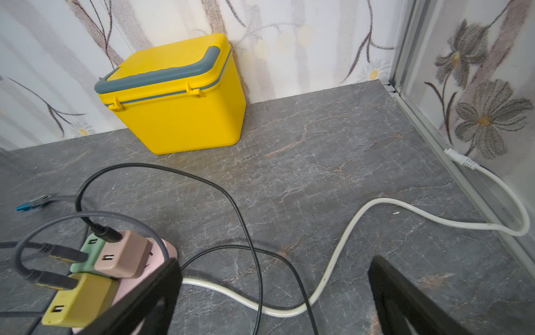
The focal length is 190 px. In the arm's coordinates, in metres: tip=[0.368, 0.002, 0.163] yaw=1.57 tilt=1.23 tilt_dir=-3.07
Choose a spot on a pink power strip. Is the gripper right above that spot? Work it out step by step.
Pink power strip: pixel (127, 283)
Where the gripper would land: (299, 314)
Offset right in the picture ~ -0.205 m
Offset up in the picture ~ 0.029 m
Picture right, in the arm's axes = (cos(yaw), sin(yaw)) = (cos(1.57), sin(1.57)) = (0.001, 1.000)
Picture up, in the arm's axes = (-sin(yaw), cos(yaw)) = (-1.000, 0.001)
Move = offset right * picture right + offset up * picture up = -0.205 * (0.001, 1.000) + 0.029 * (-1.000, 0.001) = (-0.029, -0.205) m
Target = tip + move = (0.368, 0.002) + (-0.029, -0.205) = (0.339, -0.203) m
Length of the move = sqrt((-0.029)**2 + (-0.205)**2) = 0.207 m
Lined up (within 0.02 m)? 0.207 >= 0.02, so no
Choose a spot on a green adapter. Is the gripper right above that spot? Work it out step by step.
Green adapter: pixel (93, 244)
Where the gripper would land: (299, 314)
Offset right in the picture ~ -0.228 m
Offset up in the picture ~ 0.056 m
Picture right, in the arm's axes = (cos(yaw), sin(yaw)) = (cos(1.57), sin(1.57)) = (0.001, 1.000)
Picture up, in the arm's axes = (-sin(yaw), cos(yaw)) = (-1.000, 0.001)
Move = offset right * picture right + offset up * picture up = -0.228 * (0.001, 1.000) + 0.056 * (-1.000, 0.001) = (-0.056, -0.228) m
Target = tip + move = (0.368, 0.002) + (-0.056, -0.228) = (0.312, -0.226) m
Length of the move = sqrt((-0.056)**2 + (-0.228)**2) = 0.235 m
Lined up (within 0.02 m)? 0.235 >= 0.02, so no
